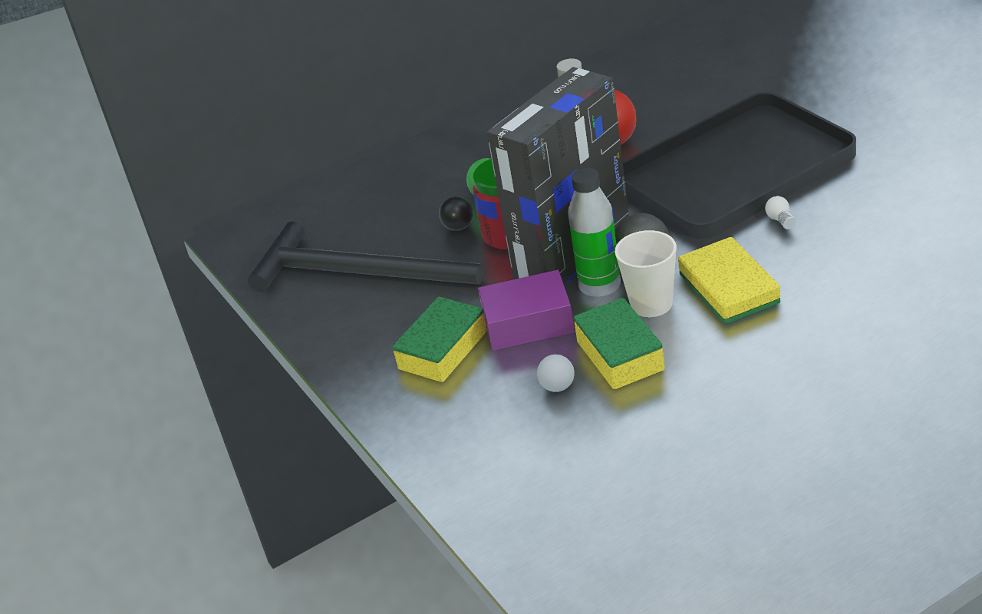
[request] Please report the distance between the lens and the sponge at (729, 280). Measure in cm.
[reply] 163 cm
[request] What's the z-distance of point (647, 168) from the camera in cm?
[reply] 187 cm
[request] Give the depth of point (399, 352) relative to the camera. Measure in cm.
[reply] 162 cm
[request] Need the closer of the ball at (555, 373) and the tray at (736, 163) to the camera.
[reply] The ball
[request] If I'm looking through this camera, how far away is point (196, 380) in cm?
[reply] 291 cm
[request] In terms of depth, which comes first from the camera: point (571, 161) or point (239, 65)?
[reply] Point (571, 161)
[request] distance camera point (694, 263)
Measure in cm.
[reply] 166 cm
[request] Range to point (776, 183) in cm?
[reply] 180 cm
